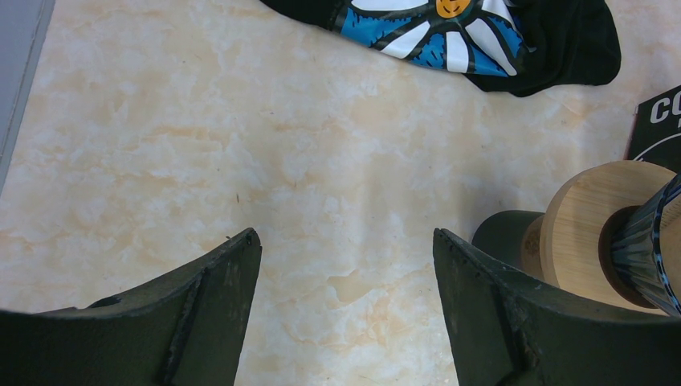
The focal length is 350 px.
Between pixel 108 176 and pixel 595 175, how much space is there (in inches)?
15.62

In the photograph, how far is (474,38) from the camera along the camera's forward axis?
355 millimetres

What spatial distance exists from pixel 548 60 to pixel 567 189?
0.18m

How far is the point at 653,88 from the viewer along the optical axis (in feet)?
1.31

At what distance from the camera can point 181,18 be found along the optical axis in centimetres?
36.2

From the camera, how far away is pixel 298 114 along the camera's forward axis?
35.4cm

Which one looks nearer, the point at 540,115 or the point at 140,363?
the point at 140,363

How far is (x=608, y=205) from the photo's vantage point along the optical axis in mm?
210

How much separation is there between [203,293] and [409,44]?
337mm

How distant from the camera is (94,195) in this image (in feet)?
1.06

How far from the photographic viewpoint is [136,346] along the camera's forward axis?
6.2cm

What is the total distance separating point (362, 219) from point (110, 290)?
0.24 meters

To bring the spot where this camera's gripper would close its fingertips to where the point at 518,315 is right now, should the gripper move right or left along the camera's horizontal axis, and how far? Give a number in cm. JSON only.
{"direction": "right", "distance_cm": 3.8}

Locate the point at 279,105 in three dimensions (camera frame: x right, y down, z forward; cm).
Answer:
(-6.9, -8.9, 35.4)

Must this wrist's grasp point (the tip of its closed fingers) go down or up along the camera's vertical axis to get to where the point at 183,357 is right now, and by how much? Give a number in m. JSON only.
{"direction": "down", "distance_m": 0.019}

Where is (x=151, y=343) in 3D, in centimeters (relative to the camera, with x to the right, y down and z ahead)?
(-3.8, 2.9, 6.7)

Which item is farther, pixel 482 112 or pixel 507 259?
pixel 482 112

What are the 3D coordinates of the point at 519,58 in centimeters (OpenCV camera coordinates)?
(16.4, -12.7, 32.4)

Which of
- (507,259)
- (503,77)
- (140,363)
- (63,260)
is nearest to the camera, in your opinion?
(140,363)

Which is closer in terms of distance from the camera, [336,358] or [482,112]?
[336,358]

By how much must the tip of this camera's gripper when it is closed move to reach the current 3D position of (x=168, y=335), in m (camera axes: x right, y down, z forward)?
(-0.038, 0.011, -0.076)

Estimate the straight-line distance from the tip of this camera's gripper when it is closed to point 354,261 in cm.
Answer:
19.0

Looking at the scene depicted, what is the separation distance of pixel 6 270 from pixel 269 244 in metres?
0.23

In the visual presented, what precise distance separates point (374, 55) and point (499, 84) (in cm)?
13.6

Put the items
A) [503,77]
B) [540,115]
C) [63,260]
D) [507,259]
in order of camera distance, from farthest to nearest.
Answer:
[540,115] → [503,77] → [63,260] → [507,259]

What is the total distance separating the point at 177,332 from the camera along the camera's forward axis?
0.08 metres

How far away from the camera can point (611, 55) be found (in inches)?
14.39
